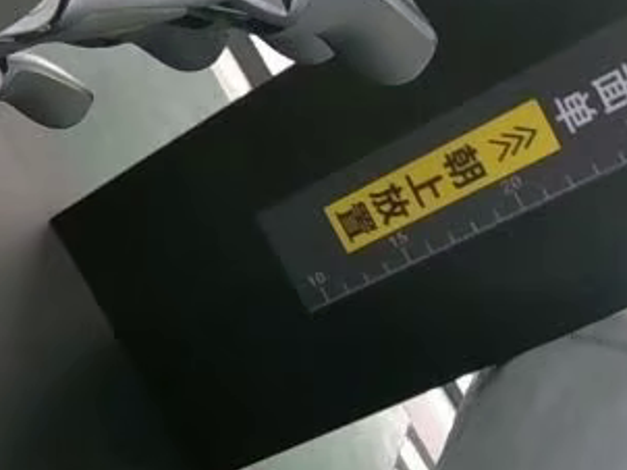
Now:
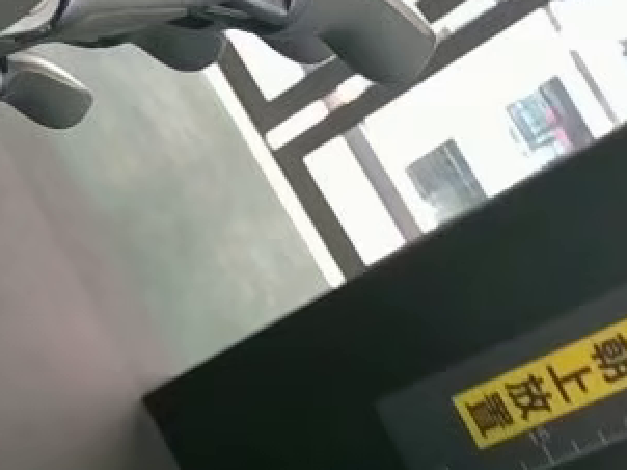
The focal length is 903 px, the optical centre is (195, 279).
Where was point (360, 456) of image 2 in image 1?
[245, 265]
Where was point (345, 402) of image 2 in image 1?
[232, 216]
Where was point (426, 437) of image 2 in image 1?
[301, 245]
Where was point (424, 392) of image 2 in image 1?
[299, 204]
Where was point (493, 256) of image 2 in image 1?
[359, 77]
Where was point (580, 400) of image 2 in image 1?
[433, 205]
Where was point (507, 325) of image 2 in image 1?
[371, 140]
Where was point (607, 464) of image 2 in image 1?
[454, 262]
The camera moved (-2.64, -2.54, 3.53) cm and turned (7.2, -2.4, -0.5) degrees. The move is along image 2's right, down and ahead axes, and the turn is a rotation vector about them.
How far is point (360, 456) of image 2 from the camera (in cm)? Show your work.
In image 1: (245, 265)
Lens distortion: small
With the camera's turn undone = (245, 265) rotated by (-7.2, 2.4, 0.5) degrees = (283, 380)
Shift in x = 283 − 360 = -77 px
Pixels from centre = 283 − 195 = 88 px
Depth = (focal length × move right − pixels from centre × move ahead) ÷ shift = (903 × (-2.64) − 88 × 3.53) ÷ (-77) = (-2383.92 − 310.64) ÷ (-77) = -2694.56 ÷ (-77) = 35.0 cm
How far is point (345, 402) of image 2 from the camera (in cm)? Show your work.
In image 1: (232, 216)
Lens distortion: small
With the camera's turn undone = (232, 216) rotated by (-7.2, 2.4, 0.5) degrees = (270, 330)
Shift in x = 270 − 345 = -75 px
Pixels from centre = 270 − 195 = 75 px
Depth = (focal length × move right − pixels from centre × move ahead) ÷ shift = (903 × (-2.64) − 75 × 3.53) ÷ (-75) = (-2383.92 − 264.75) ÷ (-75) = -2648.67 ÷ (-75) = 35.3 cm
